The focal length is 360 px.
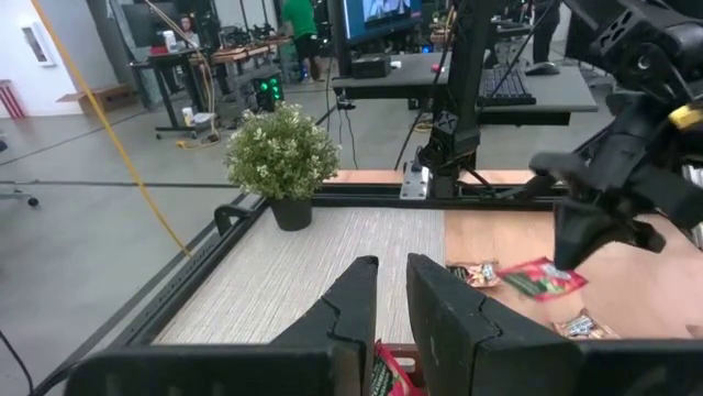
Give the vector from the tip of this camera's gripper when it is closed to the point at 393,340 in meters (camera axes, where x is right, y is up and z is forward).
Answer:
(0.037, -0.147, 0.314)

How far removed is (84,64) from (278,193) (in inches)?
240.83

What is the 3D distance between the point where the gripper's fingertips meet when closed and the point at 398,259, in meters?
0.458

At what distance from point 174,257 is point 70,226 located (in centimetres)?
117.0

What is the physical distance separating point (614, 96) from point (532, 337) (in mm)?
452

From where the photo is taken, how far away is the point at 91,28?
197.22 inches

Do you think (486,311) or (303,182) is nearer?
(486,311)

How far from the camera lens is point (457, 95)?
1.875ft

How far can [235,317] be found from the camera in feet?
1.582

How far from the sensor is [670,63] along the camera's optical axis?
1.055 feet

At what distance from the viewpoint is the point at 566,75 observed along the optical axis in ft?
4.084

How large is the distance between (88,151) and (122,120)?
1158mm

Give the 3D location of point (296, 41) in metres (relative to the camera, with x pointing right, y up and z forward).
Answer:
(-0.829, 2.279, 5.045)

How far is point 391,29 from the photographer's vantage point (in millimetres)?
1309

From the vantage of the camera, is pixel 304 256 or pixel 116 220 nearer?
pixel 304 256

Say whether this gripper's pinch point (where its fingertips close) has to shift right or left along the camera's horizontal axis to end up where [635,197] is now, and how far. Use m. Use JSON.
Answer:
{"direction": "right", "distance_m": 0.269}

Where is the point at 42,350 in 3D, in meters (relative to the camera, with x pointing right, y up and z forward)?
(-1.440, -0.686, 1.627)

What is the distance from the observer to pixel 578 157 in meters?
0.326

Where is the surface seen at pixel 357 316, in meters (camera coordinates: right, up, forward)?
(0.001, -0.022, 0.068)

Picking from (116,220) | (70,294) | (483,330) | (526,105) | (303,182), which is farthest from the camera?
(116,220)

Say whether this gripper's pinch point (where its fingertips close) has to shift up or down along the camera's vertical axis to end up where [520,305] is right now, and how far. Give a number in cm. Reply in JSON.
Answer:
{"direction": "down", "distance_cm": 11.0}

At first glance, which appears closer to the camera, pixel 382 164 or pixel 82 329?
pixel 82 329

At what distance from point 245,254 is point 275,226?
9.1 centimetres

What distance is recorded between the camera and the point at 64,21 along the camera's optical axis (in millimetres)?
4732

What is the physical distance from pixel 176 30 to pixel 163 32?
18.4 centimetres

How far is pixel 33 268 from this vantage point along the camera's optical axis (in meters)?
2.216

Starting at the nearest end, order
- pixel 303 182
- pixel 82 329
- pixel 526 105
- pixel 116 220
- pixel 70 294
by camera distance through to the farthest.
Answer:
pixel 303 182 < pixel 526 105 < pixel 82 329 < pixel 70 294 < pixel 116 220
